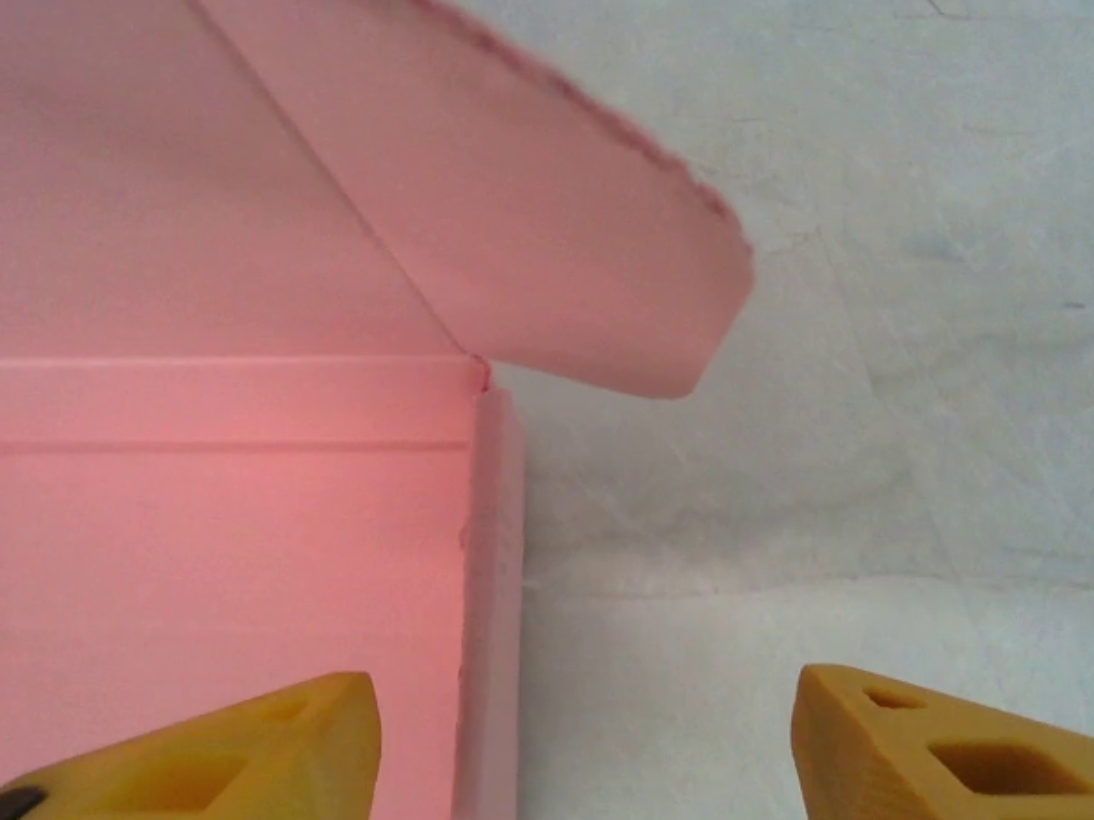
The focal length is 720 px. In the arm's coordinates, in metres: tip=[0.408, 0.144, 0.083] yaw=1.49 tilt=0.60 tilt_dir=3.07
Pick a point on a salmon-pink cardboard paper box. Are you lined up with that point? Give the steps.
Salmon-pink cardboard paper box: pixel (199, 502)
Where the gripper would land, going straight down: (585, 639)
Error right in the picture ≈ -0.090 m
Error up in the picture ≈ 0.031 m
Picture right, in the arm's axes = (cos(yaw), sin(yaw)) = (cos(1.49), sin(1.49)) = (0.081, 0.997)
Picture up, in the arm's axes = (-sin(yaw), cos(yaw)) = (-0.997, 0.081)
Move = error right × picture right + error up × picture up = -0.090 × (0.081, 0.997) + 0.031 × (-0.997, 0.081) = (-0.038, -0.087) m
Goal = tip + move = (0.408, 0.144) + (-0.038, -0.087) = (0.370, 0.057) m
Distance to move = √((-0.038)² + (-0.087)²) = 0.095 m
Lined up (within 0.02 m)? 0.095 ≥ 0.02, so no
